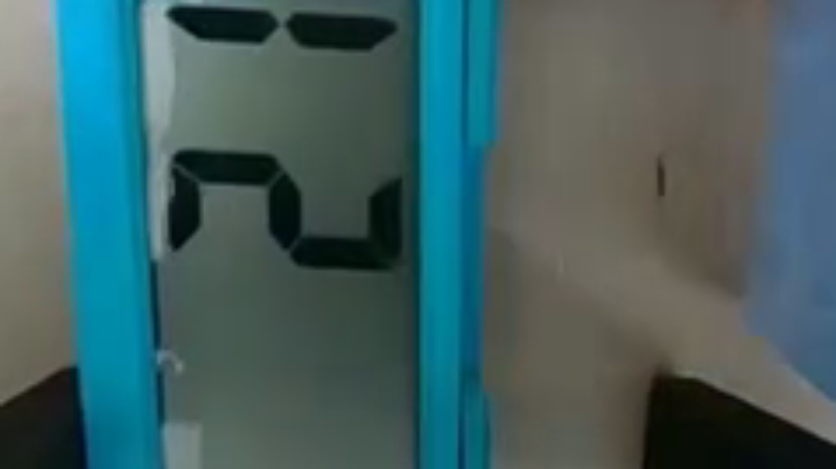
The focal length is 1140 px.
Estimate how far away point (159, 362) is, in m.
0.093
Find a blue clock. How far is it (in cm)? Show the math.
Position in the image: (278, 264)
Endpoints: (75, 259), (480, 255)
Span in pixels = √((480 − 75)² + (259 − 255)²) = 405 px
Physical span ≈ 3.2 cm
Distance = focal length × physical span ÷ span in pixels = 1140 × 3.2 ÷ 405 = 9.0 cm
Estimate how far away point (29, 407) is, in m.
0.094
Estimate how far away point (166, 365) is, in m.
0.093
